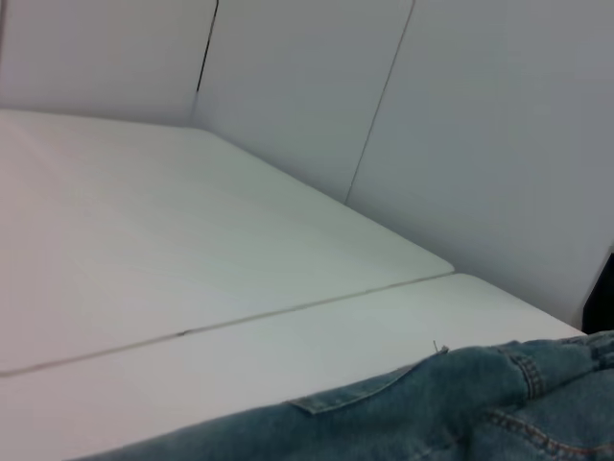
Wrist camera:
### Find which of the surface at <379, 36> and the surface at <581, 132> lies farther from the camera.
the surface at <379, 36>

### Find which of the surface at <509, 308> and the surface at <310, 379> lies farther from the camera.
the surface at <509, 308>

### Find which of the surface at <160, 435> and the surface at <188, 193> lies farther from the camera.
the surface at <188, 193>

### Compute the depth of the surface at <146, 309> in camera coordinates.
0.465 m

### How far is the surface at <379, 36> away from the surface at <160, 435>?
0.755 m

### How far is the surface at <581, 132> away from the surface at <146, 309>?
0.586 m

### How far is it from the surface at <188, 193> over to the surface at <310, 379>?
0.401 m

